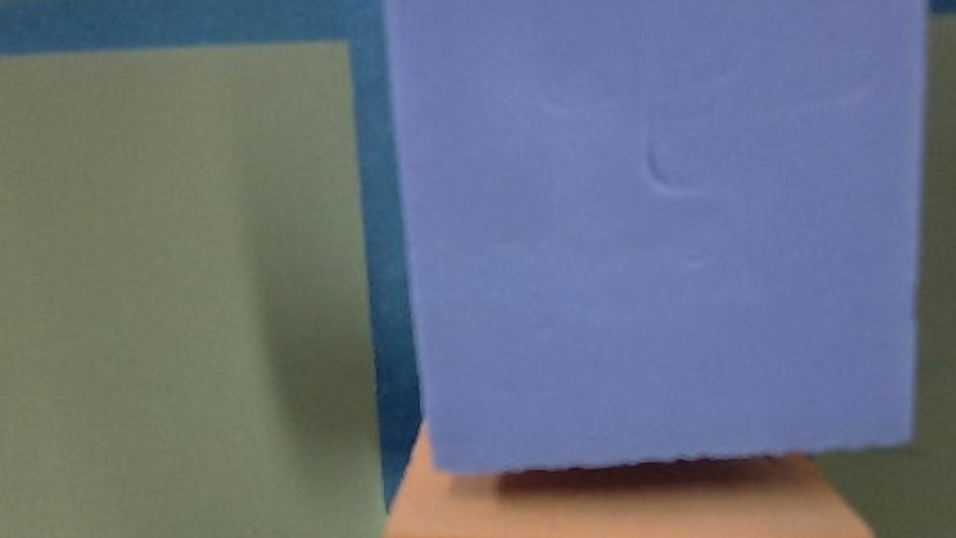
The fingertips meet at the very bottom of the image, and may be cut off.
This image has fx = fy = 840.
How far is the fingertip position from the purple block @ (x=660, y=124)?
About 9.4 cm.
